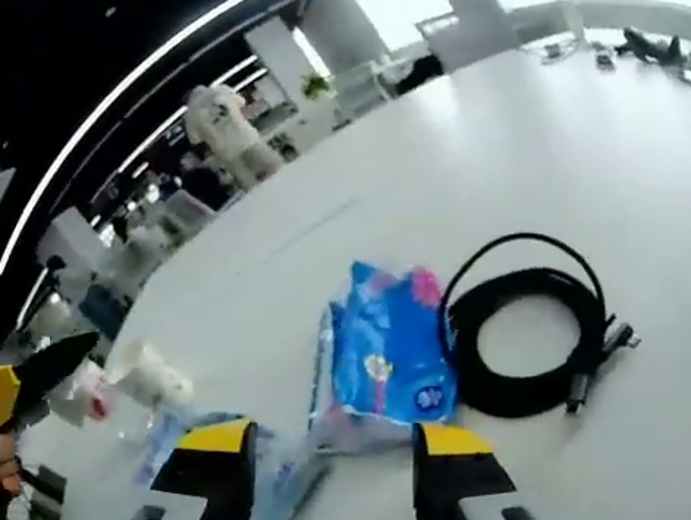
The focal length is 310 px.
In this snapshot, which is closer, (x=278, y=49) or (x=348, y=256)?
(x=348, y=256)

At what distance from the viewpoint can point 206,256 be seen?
0.71 metres

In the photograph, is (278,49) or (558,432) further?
(278,49)

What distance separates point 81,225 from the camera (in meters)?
3.95

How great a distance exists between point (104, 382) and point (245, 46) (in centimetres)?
599.1

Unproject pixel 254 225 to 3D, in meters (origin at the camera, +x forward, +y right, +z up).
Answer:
(0.647, -0.194, 0.076)

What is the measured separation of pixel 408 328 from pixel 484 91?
25.34 inches

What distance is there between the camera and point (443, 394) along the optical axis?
0.503 feet

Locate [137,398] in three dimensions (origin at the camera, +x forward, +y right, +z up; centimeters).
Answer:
(25.7, -22.7, -14.7)

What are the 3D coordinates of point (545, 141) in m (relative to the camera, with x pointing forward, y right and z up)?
(0.313, 0.251, 0.154)

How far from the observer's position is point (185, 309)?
0.51 metres

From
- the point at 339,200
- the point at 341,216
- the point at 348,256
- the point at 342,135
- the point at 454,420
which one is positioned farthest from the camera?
the point at 342,135

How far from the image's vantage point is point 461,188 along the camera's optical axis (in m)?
0.33

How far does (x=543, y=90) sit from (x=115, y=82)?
169.85 inches

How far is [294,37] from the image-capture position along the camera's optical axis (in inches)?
175.20

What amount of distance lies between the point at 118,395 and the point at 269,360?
0.20 m

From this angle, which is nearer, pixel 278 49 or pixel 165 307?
pixel 165 307

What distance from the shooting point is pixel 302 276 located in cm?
36.5

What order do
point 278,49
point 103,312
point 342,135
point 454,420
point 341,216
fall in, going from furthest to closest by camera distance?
point 278,49
point 103,312
point 342,135
point 341,216
point 454,420

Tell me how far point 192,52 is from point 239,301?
5.26 meters

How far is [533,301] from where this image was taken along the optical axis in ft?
0.58

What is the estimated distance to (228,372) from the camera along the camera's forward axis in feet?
0.98

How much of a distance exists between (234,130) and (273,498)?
8.771ft
